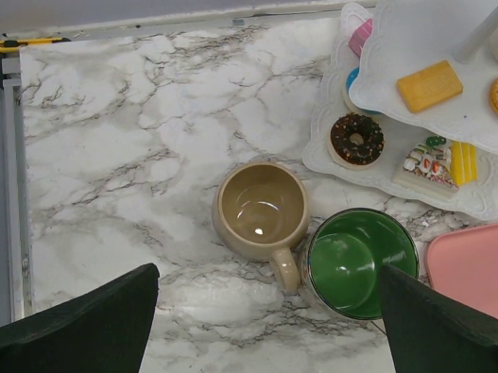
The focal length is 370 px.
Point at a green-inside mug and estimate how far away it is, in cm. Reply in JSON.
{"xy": [361, 262], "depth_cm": 42.3}
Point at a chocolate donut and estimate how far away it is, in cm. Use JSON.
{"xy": [357, 138], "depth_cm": 44.8}
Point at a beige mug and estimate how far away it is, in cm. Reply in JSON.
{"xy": [260, 208], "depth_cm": 42.5}
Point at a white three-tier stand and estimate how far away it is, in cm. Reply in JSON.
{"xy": [403, 38], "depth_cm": 34.7}
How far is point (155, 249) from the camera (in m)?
0.42
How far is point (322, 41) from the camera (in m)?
0.50
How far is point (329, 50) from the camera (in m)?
0.50
